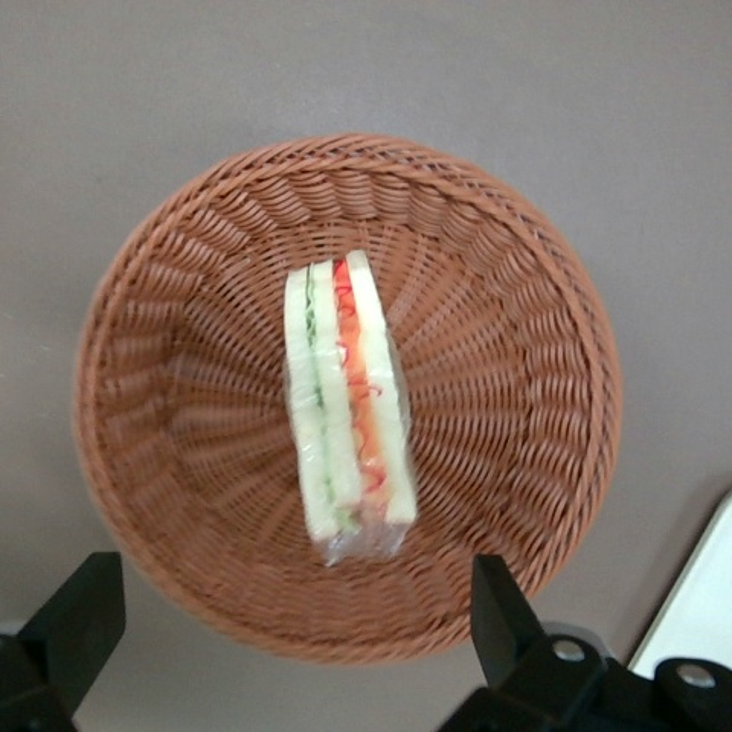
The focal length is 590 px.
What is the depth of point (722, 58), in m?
0.327
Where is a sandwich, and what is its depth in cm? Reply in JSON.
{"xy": [345, 404], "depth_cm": 26.9}
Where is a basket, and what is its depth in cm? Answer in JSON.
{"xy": [182, 382], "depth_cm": 36.0}
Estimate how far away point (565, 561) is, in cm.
32.5
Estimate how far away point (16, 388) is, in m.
0.378
